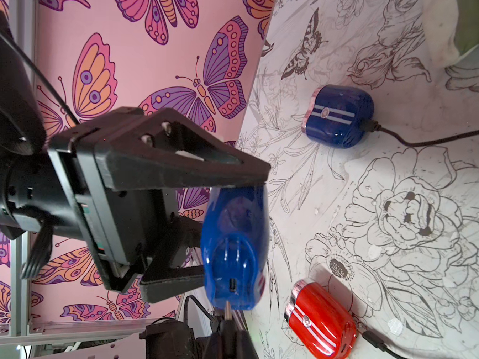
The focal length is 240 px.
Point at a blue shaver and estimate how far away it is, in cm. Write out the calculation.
Position in the image: (233, 240)
Edge pixels: (201, 248), (268, 248)
Span in the image = 268 - 201 = 67 px
True span ~ 3.0 cm
Distance = focal length * true span / span in the image = 240 * 3.0 / 67 = 10.7 cm
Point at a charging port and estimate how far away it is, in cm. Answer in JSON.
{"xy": [232, 285], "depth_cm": 10.7}
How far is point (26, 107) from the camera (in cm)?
14.6
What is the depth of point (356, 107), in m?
0.22
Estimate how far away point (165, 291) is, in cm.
15.3
